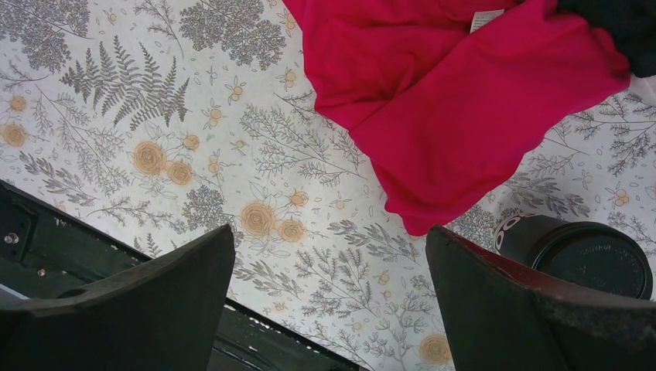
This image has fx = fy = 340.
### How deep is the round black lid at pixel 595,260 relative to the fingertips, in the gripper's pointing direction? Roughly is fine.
It's 4 cm.

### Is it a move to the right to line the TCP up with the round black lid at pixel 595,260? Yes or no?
yes

